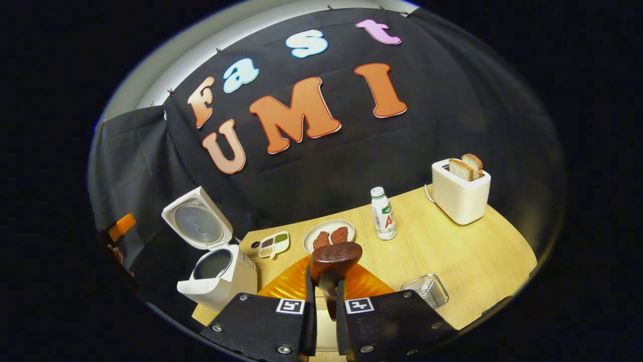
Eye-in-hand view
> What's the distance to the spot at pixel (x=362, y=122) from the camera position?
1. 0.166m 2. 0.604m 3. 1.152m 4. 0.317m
2
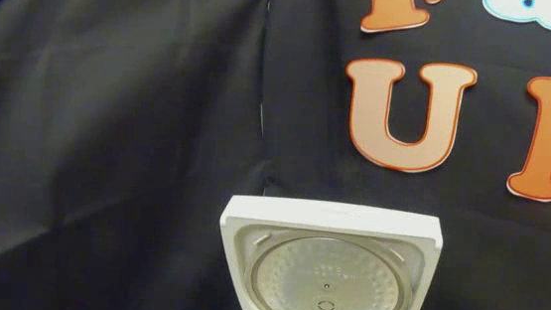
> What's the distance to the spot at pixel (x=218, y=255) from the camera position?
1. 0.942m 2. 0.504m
1
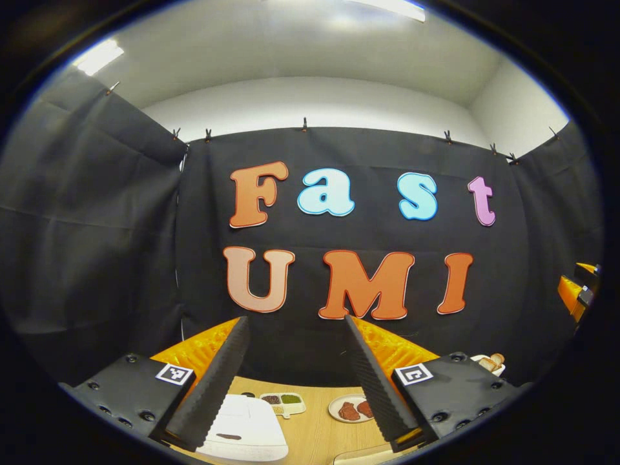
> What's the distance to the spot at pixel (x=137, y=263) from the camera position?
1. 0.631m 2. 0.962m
1
